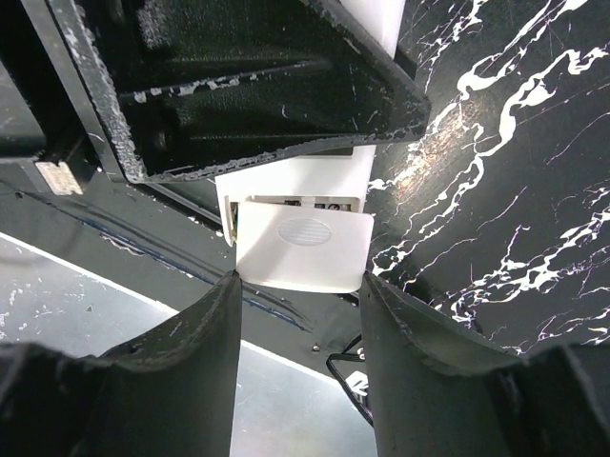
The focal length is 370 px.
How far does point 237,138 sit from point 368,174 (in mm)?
47

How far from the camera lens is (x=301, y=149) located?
4.12 inches

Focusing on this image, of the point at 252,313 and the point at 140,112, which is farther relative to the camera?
the point at 252,313

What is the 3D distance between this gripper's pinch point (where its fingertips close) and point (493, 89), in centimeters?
21.4

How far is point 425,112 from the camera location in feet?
0.339

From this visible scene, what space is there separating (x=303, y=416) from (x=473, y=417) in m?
0.524

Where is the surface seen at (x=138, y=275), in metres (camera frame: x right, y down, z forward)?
(-0.172, 0.044, 0.376)

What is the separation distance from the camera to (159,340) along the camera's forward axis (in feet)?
0.263

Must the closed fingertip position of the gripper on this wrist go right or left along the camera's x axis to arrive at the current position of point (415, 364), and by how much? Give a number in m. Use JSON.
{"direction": "right", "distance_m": 0.022}

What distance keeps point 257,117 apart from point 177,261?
295 mm

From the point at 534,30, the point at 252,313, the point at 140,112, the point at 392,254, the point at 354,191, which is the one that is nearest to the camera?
the point at 140,112

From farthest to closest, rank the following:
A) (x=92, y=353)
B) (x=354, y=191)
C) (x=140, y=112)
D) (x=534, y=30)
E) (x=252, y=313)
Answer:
1. (x=92, y=353)
2. (x=252, y=313)
3. (x=534, y=30)
4. (x=354, y=191)
5. (x=140, y=112)

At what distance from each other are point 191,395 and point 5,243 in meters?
0.395

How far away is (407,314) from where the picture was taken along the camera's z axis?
0.323 feet

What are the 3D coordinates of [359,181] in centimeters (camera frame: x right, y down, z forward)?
(1.7, -1.7, 12.7)

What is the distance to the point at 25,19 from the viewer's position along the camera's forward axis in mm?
72

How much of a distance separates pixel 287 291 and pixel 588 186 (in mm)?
284

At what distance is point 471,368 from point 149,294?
39.5 cm

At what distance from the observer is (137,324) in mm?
420

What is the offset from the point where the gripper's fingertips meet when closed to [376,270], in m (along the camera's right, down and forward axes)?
(0.068, 0.018, 0.218)

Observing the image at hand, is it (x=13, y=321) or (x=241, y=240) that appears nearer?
(x=241, y=240)

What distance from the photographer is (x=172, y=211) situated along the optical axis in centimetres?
33.4

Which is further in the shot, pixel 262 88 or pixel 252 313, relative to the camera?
pixel 252 313

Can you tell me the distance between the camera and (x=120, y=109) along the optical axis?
7.9 centimetres

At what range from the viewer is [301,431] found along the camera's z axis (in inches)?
21.56

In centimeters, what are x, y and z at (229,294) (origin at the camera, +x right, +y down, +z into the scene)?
(-2.5, 1.9, 11.6)

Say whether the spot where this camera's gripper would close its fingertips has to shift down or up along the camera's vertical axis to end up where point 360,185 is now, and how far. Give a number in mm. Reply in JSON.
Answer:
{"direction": "up", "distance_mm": 36}
